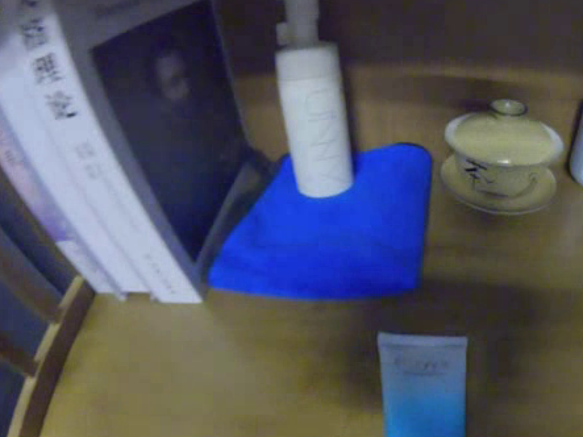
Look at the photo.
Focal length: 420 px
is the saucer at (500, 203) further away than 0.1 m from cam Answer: yes
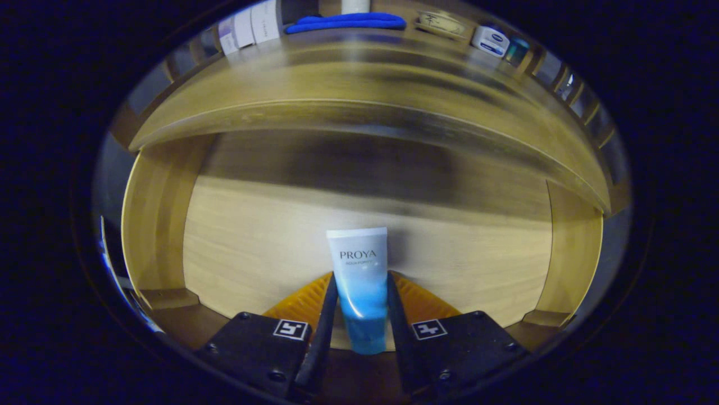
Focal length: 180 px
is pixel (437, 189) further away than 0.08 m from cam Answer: yes
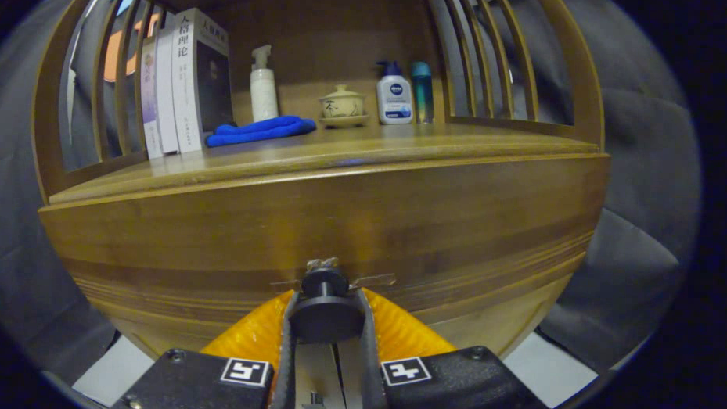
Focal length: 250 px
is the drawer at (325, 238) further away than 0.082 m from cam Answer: yes
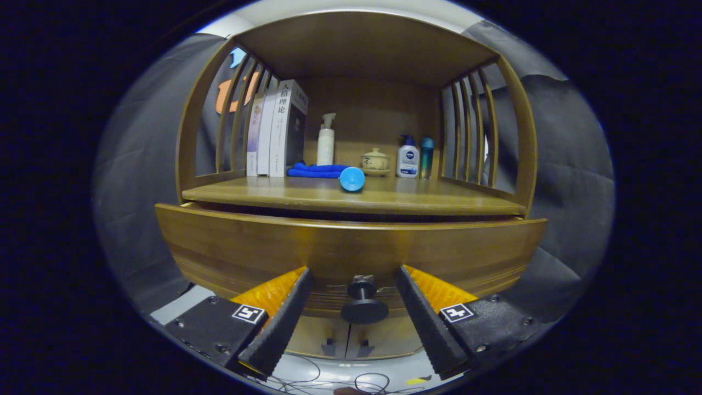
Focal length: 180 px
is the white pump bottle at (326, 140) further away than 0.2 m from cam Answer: yes
